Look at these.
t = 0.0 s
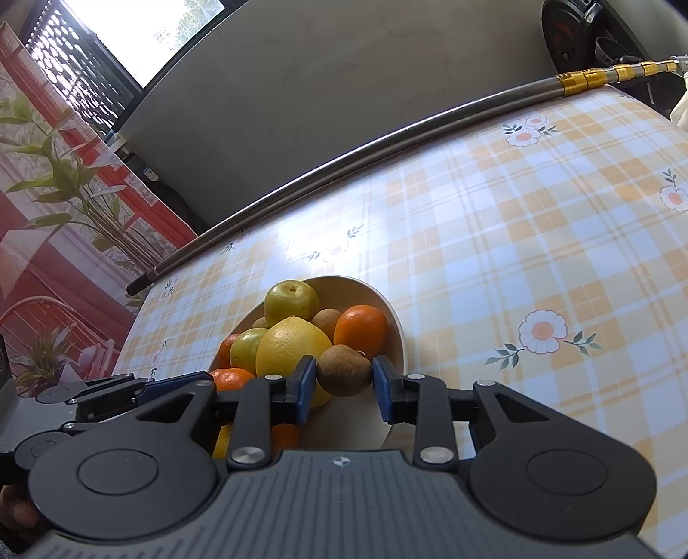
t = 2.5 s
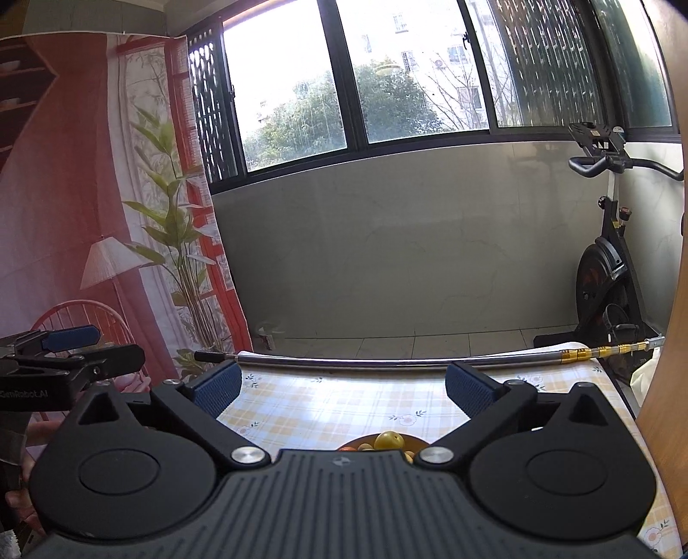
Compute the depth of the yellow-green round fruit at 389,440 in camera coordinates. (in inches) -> 17.5 in
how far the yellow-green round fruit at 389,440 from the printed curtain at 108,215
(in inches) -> 38.3 in
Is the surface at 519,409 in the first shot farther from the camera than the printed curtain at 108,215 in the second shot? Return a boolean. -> false
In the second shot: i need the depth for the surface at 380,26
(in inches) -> 52.2 in
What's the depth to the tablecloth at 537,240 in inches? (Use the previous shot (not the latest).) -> 7.9 in
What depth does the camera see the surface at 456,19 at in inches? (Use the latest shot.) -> 46.8 in
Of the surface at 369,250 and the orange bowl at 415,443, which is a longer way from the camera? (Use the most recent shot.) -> the surface at 369,250
